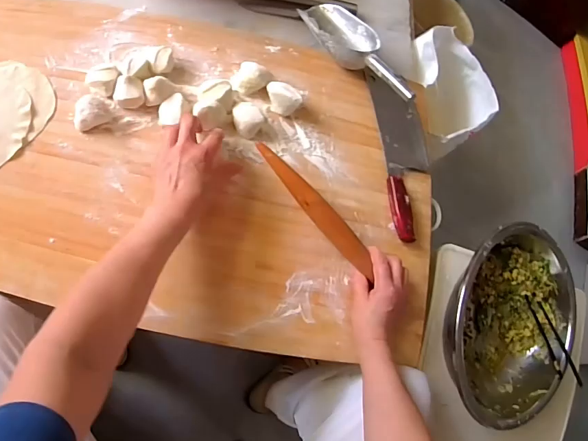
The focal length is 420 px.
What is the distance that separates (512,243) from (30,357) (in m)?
0.712

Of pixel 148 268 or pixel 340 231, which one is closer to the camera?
pixel 148 268

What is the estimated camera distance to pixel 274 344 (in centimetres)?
55.0

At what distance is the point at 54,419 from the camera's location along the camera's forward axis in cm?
24.6

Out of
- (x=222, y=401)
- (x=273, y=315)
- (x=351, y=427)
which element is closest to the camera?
(x=351, y=427)

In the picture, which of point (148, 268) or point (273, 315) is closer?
point (148, 268)

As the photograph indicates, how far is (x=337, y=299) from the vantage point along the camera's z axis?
599mm

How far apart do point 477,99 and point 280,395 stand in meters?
0.737

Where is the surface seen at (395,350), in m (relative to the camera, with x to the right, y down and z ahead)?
(0.153, 0.185, 0.579)

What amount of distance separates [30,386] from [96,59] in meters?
0.508

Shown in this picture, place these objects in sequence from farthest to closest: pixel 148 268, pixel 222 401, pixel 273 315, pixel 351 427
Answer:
1. pixel 222 401
2. pixel 273 315
3. pixel 351 427
4. pixel 148 268

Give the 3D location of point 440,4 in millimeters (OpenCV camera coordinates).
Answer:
(486, -623, 1113)

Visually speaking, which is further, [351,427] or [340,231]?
[340,231]

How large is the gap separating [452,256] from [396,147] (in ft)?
0.715

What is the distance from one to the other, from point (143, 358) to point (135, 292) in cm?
57.4

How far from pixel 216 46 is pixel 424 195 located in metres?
0.422

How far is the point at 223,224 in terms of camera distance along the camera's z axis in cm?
56.2

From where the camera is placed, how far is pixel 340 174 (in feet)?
2.131

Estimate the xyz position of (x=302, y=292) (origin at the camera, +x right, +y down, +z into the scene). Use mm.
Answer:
(13, 99, 581)

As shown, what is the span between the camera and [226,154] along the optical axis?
1.874ft

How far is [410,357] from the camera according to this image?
0.611m

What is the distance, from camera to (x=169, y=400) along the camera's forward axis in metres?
0.895

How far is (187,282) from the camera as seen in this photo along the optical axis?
0.535 metres
